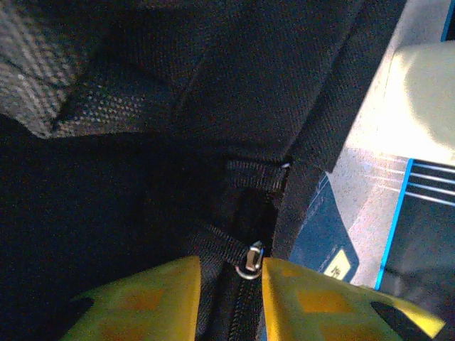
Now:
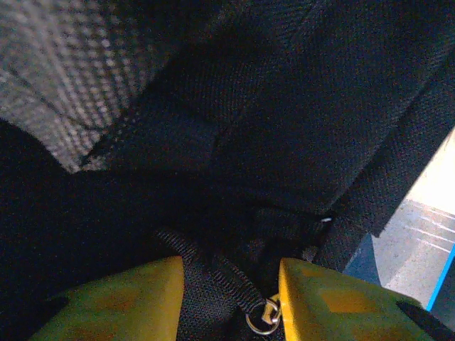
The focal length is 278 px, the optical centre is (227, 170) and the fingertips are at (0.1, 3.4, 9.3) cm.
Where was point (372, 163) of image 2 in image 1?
[315, 106]
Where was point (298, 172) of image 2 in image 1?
[253, 124]
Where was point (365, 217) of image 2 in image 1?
[318, 157]
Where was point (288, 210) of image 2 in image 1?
[252, 160]
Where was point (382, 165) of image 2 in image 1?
[325, 106]
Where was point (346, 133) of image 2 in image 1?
[289, 83]
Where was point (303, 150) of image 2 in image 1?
[254, 104]
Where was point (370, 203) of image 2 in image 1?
[320, 143]
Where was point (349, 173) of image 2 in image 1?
[297, 119]
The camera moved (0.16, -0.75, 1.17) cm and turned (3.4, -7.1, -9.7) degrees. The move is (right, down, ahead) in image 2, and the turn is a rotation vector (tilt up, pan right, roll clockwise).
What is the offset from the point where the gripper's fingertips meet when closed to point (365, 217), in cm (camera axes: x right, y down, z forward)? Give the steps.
Match in image 1: (318, 157)
Lens distortion: small
Without the rotation = (318, 157) rotated by (-3.4, 7.1, 9.7) degrees = (357, 193)
Disparity in y = 193 - 217 = -24 px
Pixels from centre = 193 - 170 = 23 px
Depth = (focal length * move down - pixels from centre * move ahead) / disparity = (278 * (-0.75) - 23 * 1.17) / (-24) = (-208.5 - 26.91) / (-24) = -235.41 / (-24) = 9.8 cm
Right of the camera = (x - centre x) * depth / focal length = (365 - 227) * 9.8 / 278 = 4.9 cm
Down from the camera = (y - centre y) * depth / focal length = (217 - 170) * 9.8 / 278 = 1.7 cm
Offset = (right, down, depth) - fingertips = (4.9, 1.7, 9.8) - (0.1, 3.4, 9.3) = (4.8, -1.7, 0.5) cm
Would closing now pinch that exact spot? maybe
